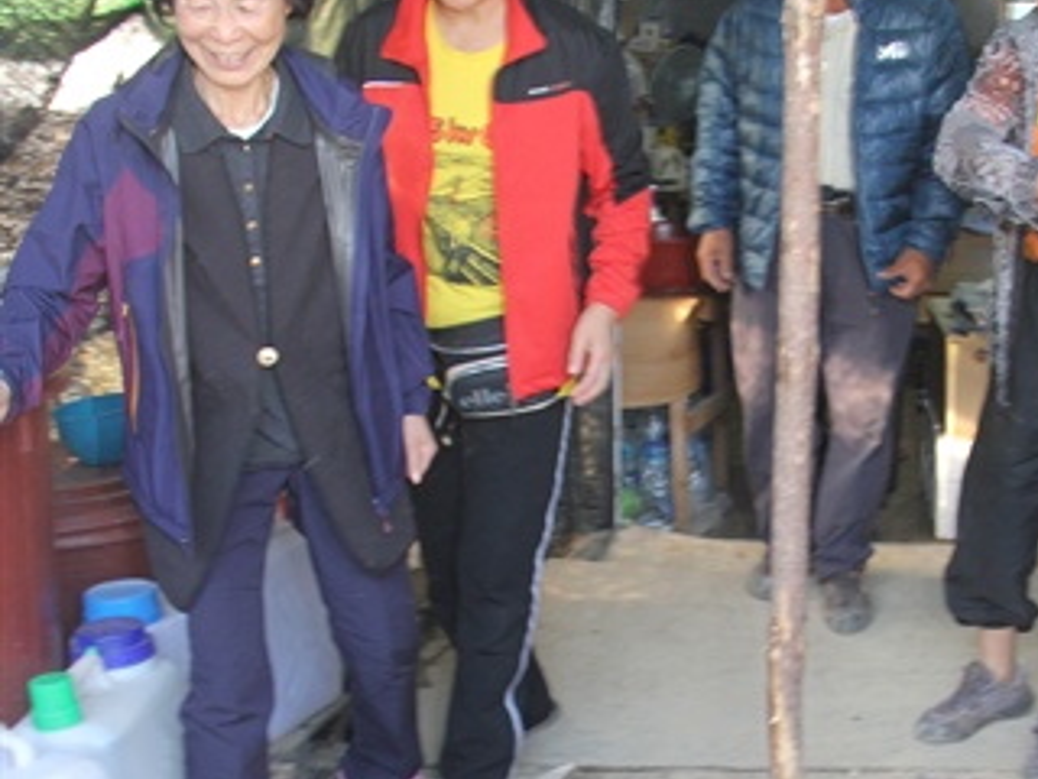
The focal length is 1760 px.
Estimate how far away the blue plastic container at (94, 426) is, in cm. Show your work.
Opposite edges: (90, 395), (90, 468)
Actual span ≈ 14.9 cm
Span in pixels = 468 - 395 = 73 px
Distance = focal length * actual span / span in pixels = 1760 * 14.9 / 73 = 359.2 cm
